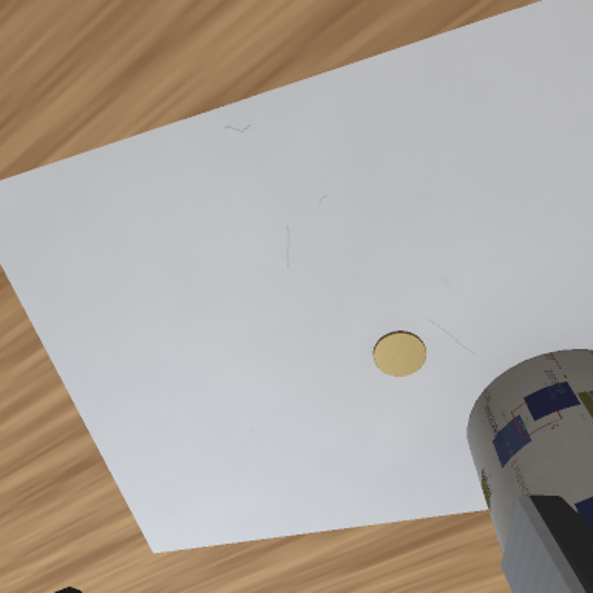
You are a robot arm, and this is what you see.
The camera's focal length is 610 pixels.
From the wrist cam's point of view, where is the spot at (179, 199) relative to the gripper's aim, horizontally and vertically? Use centimeters. Return JSON. Positive means right and up.
=> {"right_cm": -2.6, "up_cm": 1.1}
Please report the left/right offset of the coin from the gripper. Use centimeters. Return JSON. Use signs: + is right.
=> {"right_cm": 6.0}
From this vantage point, how far off is the coin? Use centimeters. Return JSON.
=> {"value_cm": 24.0}
How far apart sideways are the gripper tips and the spot at (91, 133), and in what direction? Use centimeters. Return JSON. Count right as positive.
=> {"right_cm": -5.7}
left or right to line up w/ the can? Return JSON.
=> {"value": "right"}
Which one, up or down in the camera frame, makes the tool point straight at the spot at (91, 133)? Return JSON.
=> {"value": "up"}
Find: distance between gripper tips and the spot at (405, 240). Use centimeters. Return JSON.
=> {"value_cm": 15.3}
